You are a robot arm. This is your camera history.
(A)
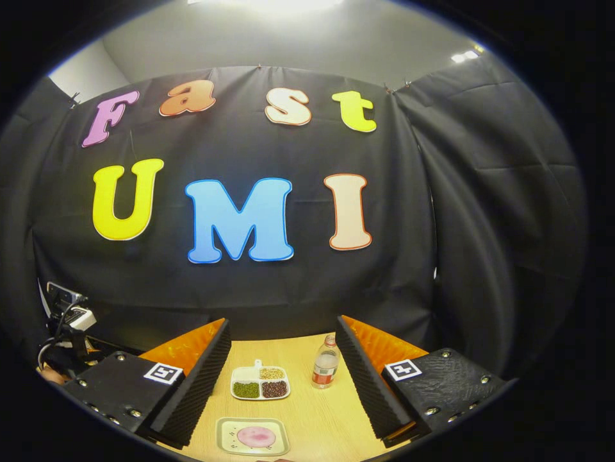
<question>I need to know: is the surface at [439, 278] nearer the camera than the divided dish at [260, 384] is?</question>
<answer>no</answer>
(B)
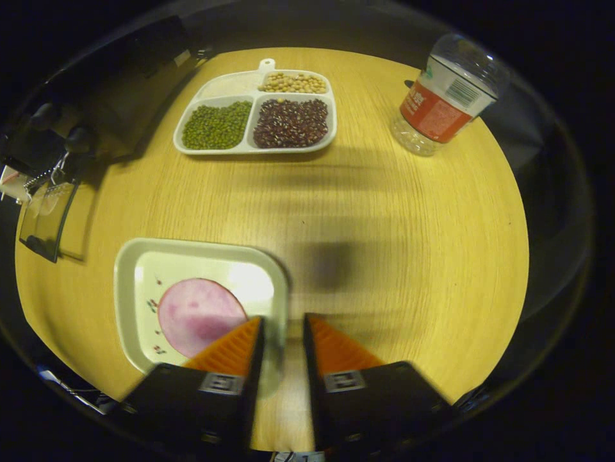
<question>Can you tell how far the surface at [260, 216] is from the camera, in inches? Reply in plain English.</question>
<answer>Depth: 6.0 inches.</answer>
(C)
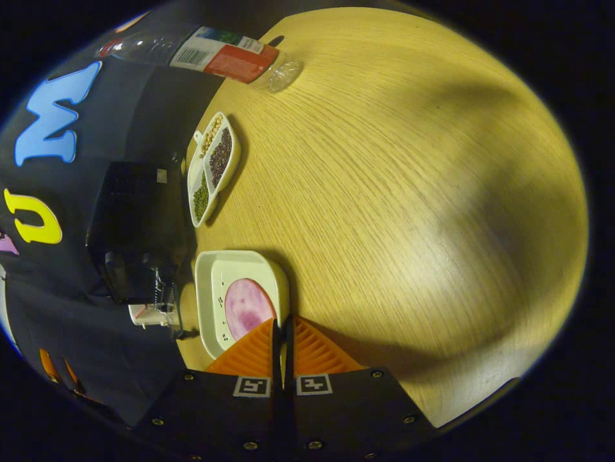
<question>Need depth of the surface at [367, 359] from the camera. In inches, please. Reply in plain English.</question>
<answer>It's 3.9 inches away.</answer>
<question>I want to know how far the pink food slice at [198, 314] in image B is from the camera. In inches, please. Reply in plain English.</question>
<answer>The camera is 5.1 inches from the pink food slice at [198, 314] in image B.</answer>
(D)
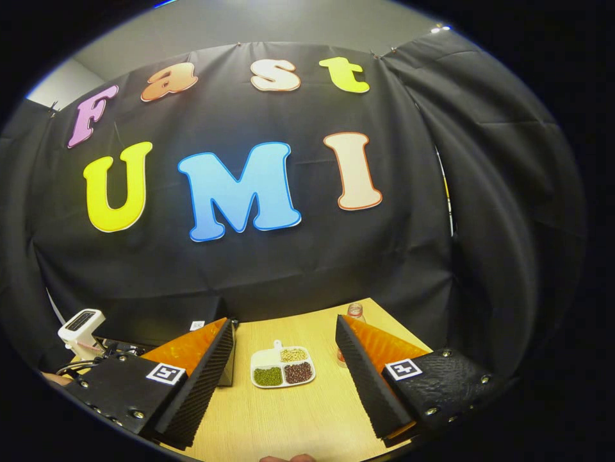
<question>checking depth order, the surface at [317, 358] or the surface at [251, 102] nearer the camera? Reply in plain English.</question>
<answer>The closer one is the surface at [317, 358].</answer>
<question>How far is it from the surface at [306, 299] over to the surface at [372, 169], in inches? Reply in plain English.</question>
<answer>~21.7 inches</answer>
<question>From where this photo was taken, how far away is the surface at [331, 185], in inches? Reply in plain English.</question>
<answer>That's 24.6 inches.</answer>
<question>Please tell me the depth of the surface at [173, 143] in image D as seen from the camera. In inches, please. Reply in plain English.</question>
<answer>18.9 inches or so.</answer>
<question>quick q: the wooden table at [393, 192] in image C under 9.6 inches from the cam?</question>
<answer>yes</answer>
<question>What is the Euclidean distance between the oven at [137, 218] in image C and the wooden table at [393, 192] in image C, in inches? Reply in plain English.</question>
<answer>Best guess: 13.7 inches.</answer>
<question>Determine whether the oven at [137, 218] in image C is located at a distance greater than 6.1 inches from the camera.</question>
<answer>yes</answer>
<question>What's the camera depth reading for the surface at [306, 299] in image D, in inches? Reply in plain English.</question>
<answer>Its depth is about 26.2 inches.</answer>
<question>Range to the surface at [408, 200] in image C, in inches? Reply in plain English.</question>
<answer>About 3.7 inches from the camera.</answer>
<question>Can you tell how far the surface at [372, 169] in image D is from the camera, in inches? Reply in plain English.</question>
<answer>25.8 inches or so.</answer>
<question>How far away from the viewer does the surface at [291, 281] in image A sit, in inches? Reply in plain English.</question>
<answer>Maybe 26.0 inches.</answer>
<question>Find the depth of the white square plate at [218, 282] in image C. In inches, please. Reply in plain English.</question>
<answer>I'd estimate 8.4 inches.</answer>
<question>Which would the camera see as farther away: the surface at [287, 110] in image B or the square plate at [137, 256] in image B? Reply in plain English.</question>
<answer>The surface at [287, 110] in image B, it's more distant.</answer>
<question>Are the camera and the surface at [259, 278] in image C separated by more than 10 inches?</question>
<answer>no</answer>
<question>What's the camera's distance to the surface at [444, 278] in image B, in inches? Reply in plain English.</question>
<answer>Looks like 6.0 inches.</answer>
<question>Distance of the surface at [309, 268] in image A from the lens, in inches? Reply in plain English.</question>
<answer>Roughly 26.6 inches from the viewpoint.</answer>
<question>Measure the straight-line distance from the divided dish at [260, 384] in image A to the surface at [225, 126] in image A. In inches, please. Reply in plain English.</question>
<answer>Looks like 36.2 inches.</answer>
